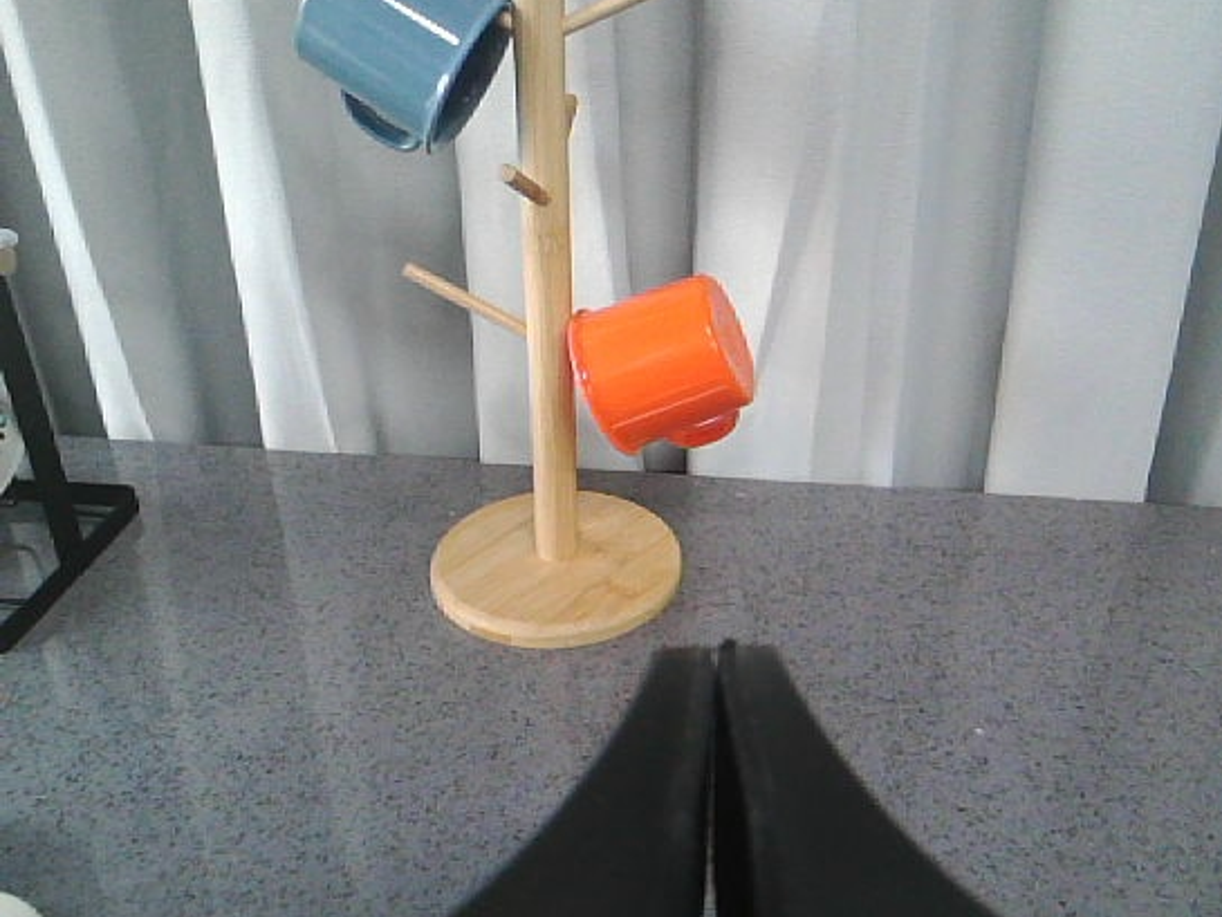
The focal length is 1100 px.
How wide does the hand have to open to take the orange mug?
Answer:
About 8.3 cm
Range to the cup at (400, 28)?
Answer:
About 44.6 cm
Camera-wise, the orange mug or the wooden mug tree, which is closer?
Answer:
The orange mug
